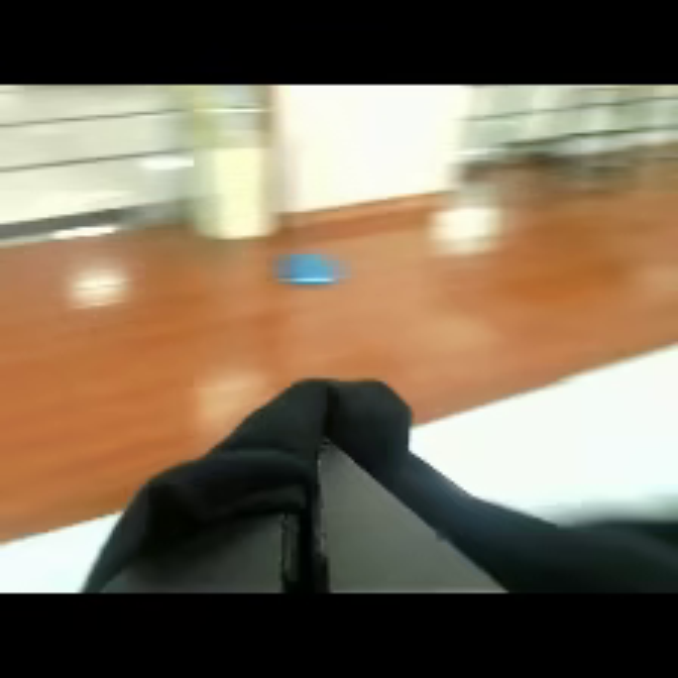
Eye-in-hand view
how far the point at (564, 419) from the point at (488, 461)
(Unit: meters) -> About 0.17 meters.
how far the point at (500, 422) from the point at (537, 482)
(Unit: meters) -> About 0.13 meters.
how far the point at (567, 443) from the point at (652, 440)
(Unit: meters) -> About 0.13 meters.
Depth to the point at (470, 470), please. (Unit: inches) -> About 40 inches.
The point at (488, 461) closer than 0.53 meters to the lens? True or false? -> False.
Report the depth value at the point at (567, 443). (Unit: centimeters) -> About 107 centimeters.
